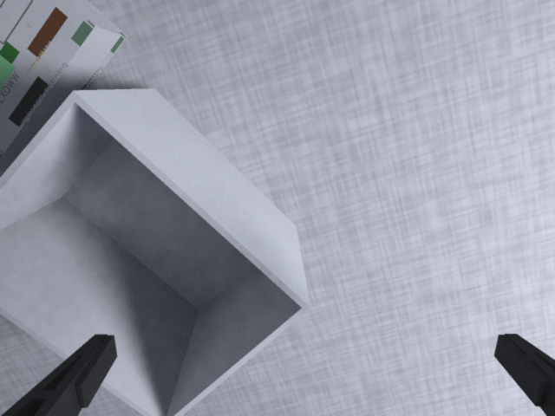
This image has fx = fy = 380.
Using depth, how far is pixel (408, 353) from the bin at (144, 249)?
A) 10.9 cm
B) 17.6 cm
B)
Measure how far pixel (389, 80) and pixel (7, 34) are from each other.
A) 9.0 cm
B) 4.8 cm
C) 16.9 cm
C)
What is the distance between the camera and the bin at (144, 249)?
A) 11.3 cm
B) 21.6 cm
B)
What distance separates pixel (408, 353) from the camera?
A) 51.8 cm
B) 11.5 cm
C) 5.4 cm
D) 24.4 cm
D)
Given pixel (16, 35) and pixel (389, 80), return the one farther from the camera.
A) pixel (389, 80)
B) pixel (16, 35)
A)
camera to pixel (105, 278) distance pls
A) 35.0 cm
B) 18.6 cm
B)
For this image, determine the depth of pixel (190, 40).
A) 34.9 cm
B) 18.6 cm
B)
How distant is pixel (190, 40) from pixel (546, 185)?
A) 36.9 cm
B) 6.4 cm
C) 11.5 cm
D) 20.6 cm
D)
